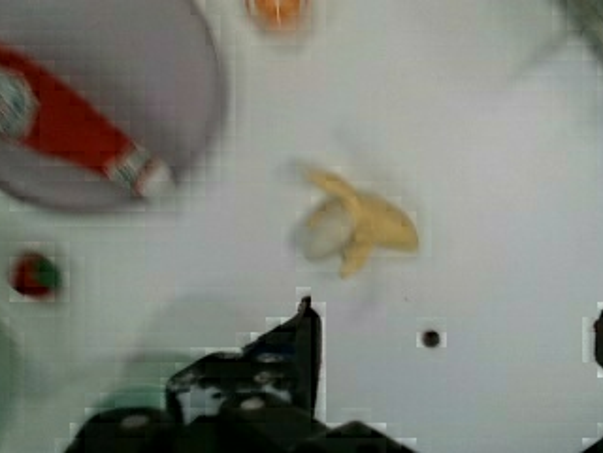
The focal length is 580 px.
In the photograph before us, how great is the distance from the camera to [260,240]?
556 mm

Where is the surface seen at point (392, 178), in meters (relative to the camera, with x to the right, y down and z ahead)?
(0.089, -0.047, 0.560)

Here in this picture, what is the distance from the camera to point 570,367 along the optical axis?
528 mm

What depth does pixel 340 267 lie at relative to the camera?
0.556 m

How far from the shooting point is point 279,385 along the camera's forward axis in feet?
0.370

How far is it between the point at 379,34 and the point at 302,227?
0.669 ft

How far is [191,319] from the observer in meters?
0.558

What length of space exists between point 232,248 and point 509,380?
28.8 cm

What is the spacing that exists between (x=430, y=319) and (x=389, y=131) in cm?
18.6

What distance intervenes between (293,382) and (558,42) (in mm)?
549

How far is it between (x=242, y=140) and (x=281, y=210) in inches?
2.98

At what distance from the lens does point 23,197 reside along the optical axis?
1.788ft

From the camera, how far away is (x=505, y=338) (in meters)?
0.537

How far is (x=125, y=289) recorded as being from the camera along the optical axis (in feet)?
1.858

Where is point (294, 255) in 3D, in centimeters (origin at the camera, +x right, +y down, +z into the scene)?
(-0.6, 2.8, 55.6)

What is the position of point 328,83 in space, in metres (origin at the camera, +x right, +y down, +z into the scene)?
(0.027, -0.139, 0.565)

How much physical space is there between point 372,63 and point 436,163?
0.117 meters

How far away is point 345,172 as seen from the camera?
0.559 m
